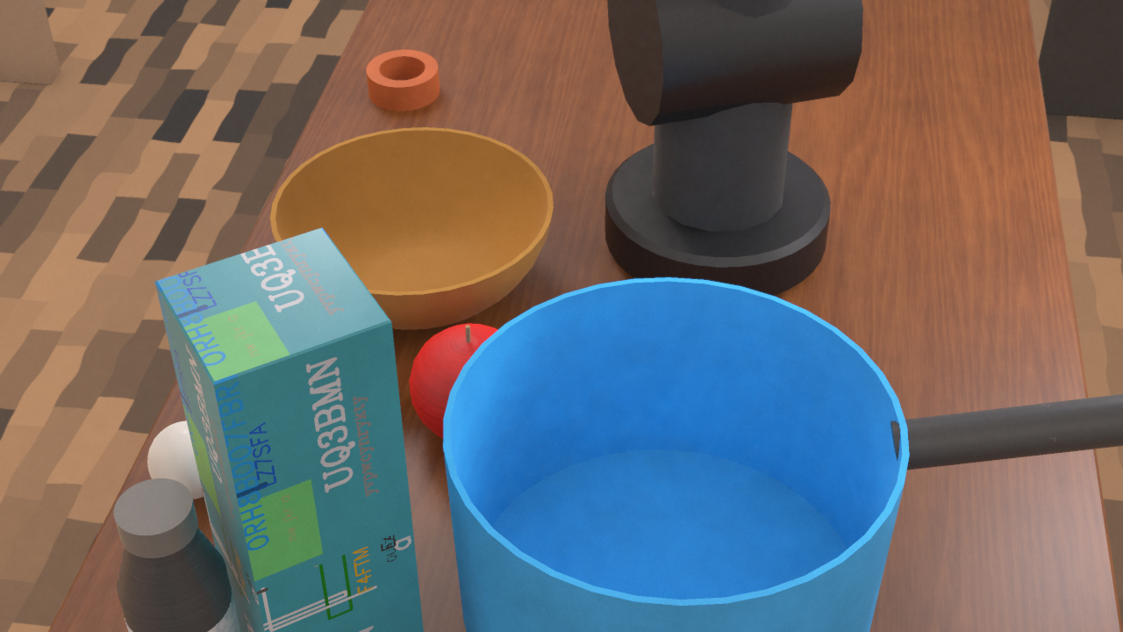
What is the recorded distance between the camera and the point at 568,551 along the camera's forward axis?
760 millimetres

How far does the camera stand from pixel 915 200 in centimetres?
98.6

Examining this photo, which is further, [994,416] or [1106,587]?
[1106,587]

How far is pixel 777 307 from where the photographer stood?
732mm

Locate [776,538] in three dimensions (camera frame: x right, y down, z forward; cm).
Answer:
(10.6, 11.0, 76.5)

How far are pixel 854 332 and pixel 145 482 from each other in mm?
438

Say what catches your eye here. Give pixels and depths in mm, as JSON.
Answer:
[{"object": "bowl", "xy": [423, 219], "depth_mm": 957}, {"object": "bottle", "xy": [169, 563], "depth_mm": 602}]

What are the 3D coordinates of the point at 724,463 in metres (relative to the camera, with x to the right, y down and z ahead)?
(0.085, 0.076, 0.805)

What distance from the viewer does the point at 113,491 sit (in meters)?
1.994

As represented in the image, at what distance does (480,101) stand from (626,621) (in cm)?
55.1

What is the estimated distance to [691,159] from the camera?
0.879 metres

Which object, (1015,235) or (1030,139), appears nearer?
(1015,235)

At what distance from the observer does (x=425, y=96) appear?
1070mm

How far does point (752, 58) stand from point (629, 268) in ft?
0.529

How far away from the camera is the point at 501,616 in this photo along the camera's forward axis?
0.653 meters

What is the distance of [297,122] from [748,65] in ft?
6.308

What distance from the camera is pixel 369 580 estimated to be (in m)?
0.641

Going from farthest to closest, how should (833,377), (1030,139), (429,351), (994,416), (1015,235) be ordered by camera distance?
(1030,139)
(1015,235)
(429,351)
(833,377)
(994,416)
